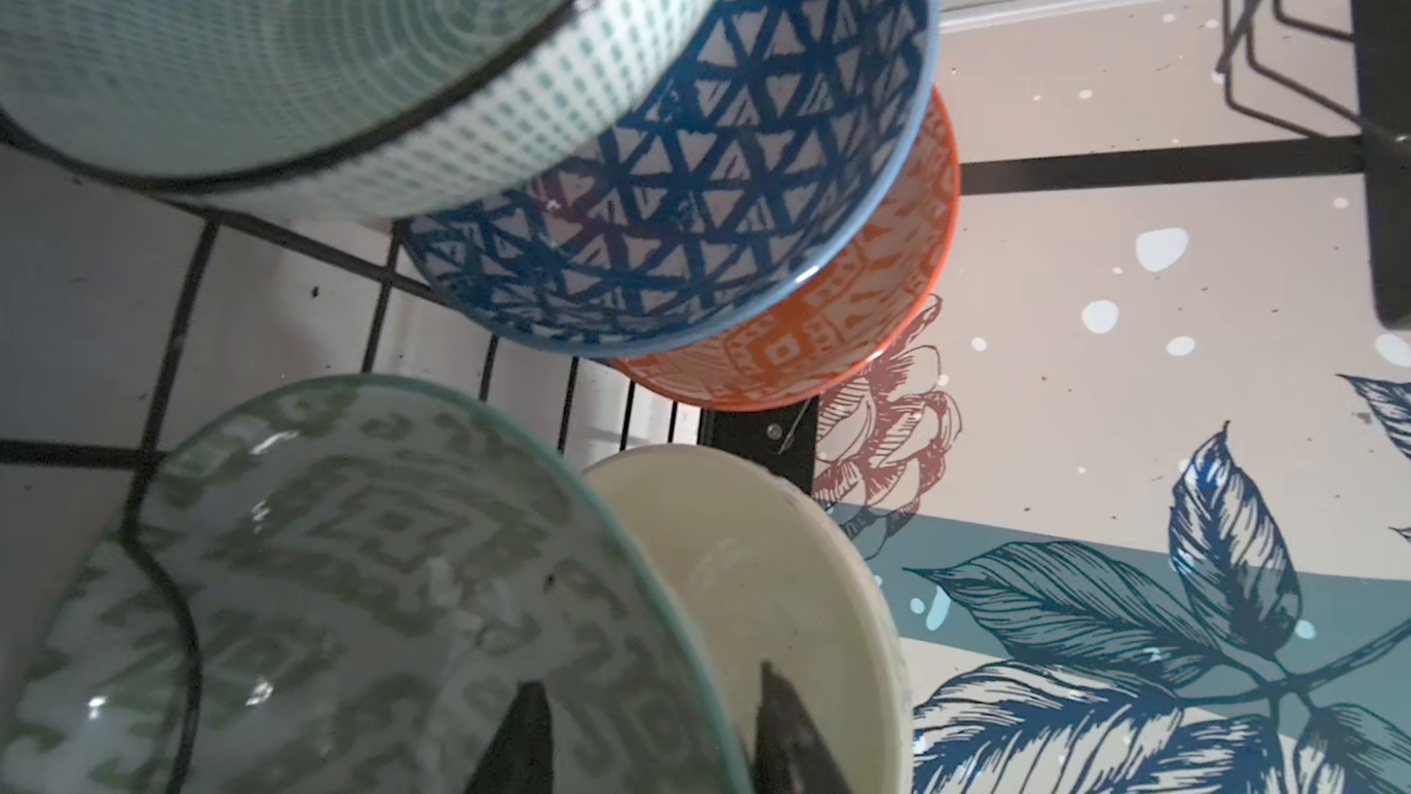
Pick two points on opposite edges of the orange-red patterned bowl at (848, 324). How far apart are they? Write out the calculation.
Actual size ~ 9.0 cm
Opposite edges: (685, 404), (960, 176)
Apparent size = sqrt((960 - 685)**2 + (404 - 176)**2) = 357 px
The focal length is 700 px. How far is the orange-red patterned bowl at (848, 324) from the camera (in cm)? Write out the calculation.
Depth = focal length * actual size / apparent size = 700 * 9.0 / 357 = 17.6 cm
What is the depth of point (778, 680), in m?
0.094
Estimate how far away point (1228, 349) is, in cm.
46.6
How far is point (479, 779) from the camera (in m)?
0.074
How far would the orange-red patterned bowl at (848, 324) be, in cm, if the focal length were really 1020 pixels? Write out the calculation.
Depth = focal length * actual size / apparent size = 1020 * 9.0 / 357 = 25.7 cm
